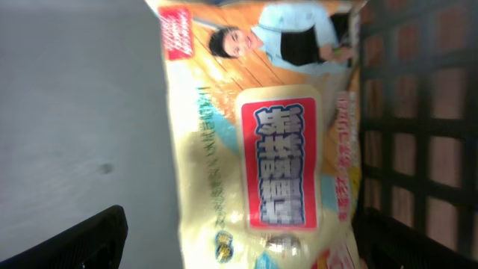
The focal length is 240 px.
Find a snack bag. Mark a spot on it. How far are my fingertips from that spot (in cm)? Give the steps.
Where the fingertips would meet: at (238, 220), depth ≈ 9.5 cm
Snack bag: at (241, 204), depth ≈ 14.2 cm
Forward = object depth - fingertip depth = 14.2 - 9.5 = 4.7 cm
Right of the fingertips ≈ 0.1 cm
Down from the fingertips ≈ 0.7 cm
Total distance = sqrt(forward^2 + right^2 + down^2) = sqrt(4.7^2 + 0.1^2 + 0.7^2) = 4.8 cm
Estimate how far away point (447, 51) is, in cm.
12.3
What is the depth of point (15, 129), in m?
0.138
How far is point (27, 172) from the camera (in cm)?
14.1
